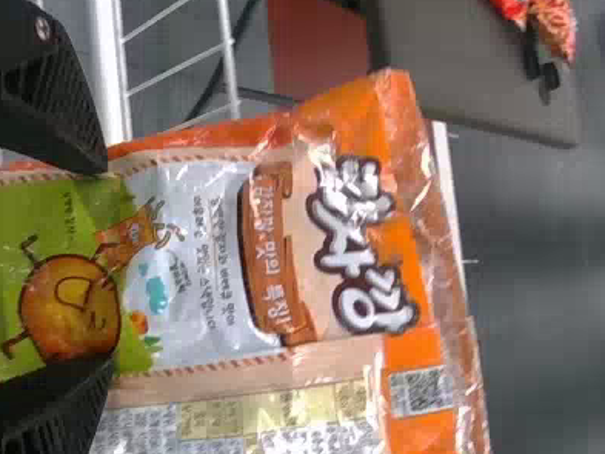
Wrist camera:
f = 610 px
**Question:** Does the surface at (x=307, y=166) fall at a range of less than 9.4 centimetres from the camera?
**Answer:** no

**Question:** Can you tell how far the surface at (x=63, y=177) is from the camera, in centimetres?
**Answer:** That's 18.2 centimetres.

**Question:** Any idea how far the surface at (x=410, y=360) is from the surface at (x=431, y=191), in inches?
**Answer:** roughly 2.1 inches

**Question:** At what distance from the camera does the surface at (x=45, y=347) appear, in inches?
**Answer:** 7.0 inches from the camera.

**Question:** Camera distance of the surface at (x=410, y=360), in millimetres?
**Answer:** Looks like 176 millimetres.

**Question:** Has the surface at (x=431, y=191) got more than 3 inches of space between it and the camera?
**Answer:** yes

